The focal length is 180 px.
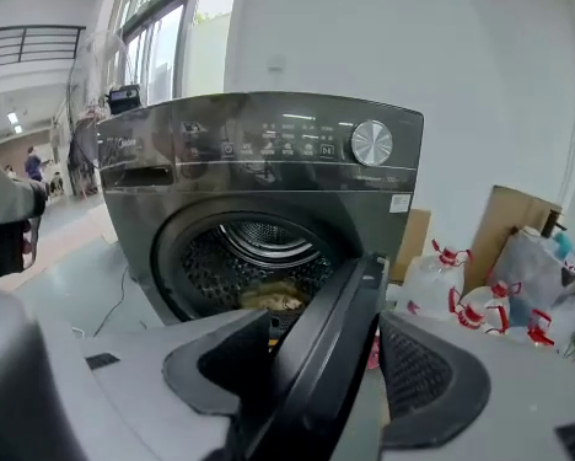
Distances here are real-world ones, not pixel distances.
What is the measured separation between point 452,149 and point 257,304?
1161mm

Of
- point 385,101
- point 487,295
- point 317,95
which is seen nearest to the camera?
point 317,95

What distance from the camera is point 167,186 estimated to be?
0.276 meters

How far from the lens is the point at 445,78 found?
53.8 centimetres

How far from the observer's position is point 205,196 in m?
0.282

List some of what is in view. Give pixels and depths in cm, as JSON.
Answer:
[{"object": "silver knob", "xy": [371, 144], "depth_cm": 22.9}, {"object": "washing machine", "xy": [256, 151], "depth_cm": 24.9}]

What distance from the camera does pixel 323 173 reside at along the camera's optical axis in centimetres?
26.1

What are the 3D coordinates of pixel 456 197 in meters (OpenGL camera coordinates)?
(0.935, 0.178, -0.762)

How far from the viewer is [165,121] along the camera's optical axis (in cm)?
23.6

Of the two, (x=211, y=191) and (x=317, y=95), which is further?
(x=211, y=191)

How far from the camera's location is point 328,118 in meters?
0.228

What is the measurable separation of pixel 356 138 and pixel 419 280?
0.734m

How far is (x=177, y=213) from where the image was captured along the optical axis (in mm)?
300

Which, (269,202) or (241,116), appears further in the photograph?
(269,202)

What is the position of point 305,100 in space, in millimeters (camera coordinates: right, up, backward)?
(19, 179, -220)

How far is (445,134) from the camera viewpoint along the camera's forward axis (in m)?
0.666

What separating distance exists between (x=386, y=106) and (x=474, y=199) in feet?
3.382

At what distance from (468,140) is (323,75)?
86.9cm
